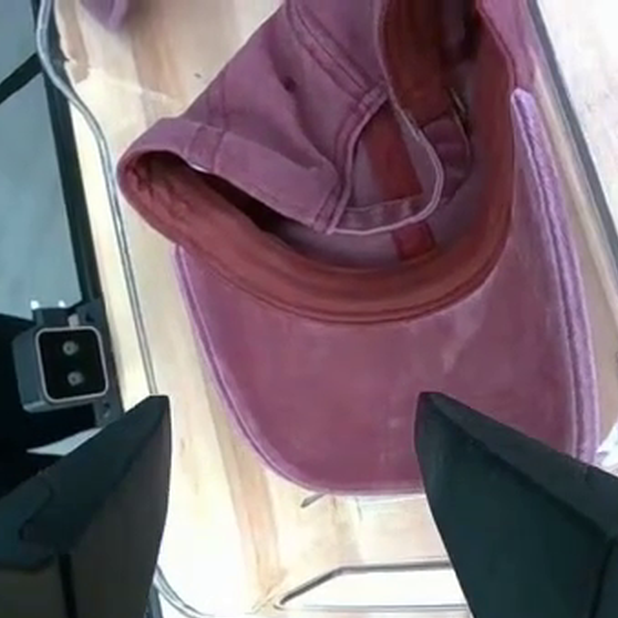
**What would it take, sideways and vertically, for the arm to point at the hat at (x=347, y=185)? Give it in mm.**
right by 32 millimeters; up by 23 millimeters

**By how much should the gripper move forward to bring its tips level with the hat at (x=347, y=185)? Give it in mm.**
167 millimeters

